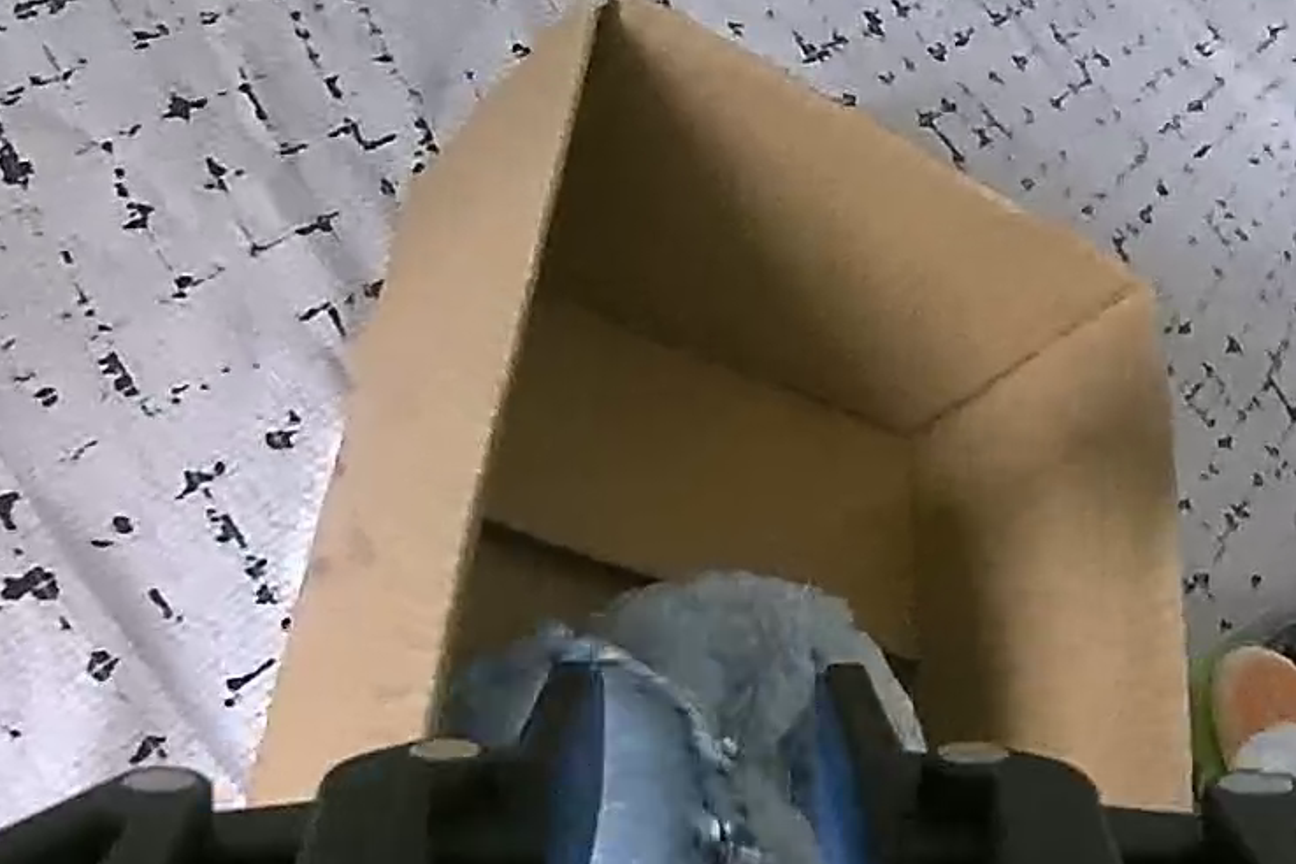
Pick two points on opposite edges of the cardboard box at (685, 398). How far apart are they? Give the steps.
Actual size ~ 18.2 cm
Edges: (351, 397), (1168, 400)
Size in pixels = sqrt((1168 - 351)**2 + (400 - 397)**2) = 817 px
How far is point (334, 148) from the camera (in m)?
0.310
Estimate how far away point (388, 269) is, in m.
0.294
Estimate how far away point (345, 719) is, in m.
0.198
